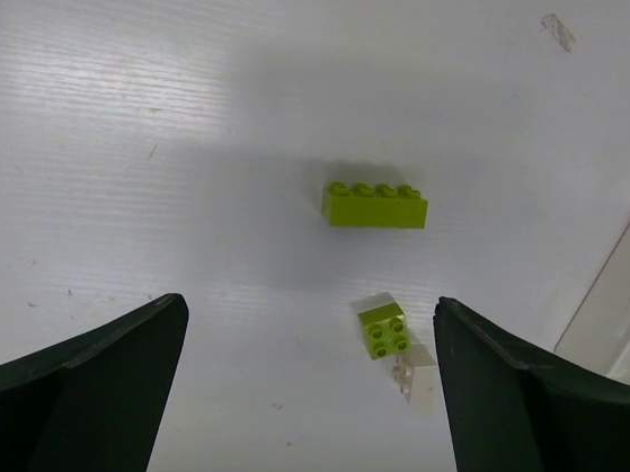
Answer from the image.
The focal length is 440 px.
How far should I advance the hand so its fingertips are level with the lime-green brick seen at (360, 206) (mm)?
=> 118mm
How far do the fingertips need to slide left or right to match up with the lime-green brick seen at (360, 206) (mm)?
=> 29mm to the right
